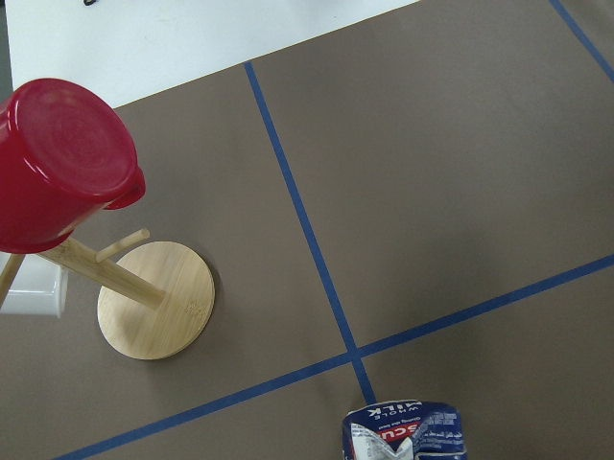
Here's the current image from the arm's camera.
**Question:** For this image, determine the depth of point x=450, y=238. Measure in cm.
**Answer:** Around 47.1 centimetres.

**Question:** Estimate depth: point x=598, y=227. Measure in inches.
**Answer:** Around 18.0 inches.

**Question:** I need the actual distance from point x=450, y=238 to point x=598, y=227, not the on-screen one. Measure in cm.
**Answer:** Around 14.9 centimetres.

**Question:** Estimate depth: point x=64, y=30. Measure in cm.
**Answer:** Looks like 72.1 centimetres.

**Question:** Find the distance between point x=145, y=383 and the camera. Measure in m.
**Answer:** Depth: 0.452 metres.

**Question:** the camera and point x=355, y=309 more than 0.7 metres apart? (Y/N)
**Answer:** N

